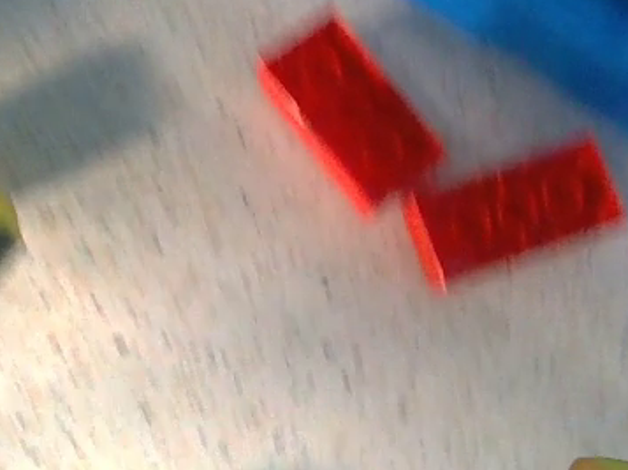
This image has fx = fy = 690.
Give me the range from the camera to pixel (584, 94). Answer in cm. 23.0 centimeters
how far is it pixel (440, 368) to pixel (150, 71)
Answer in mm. 148 millimeters
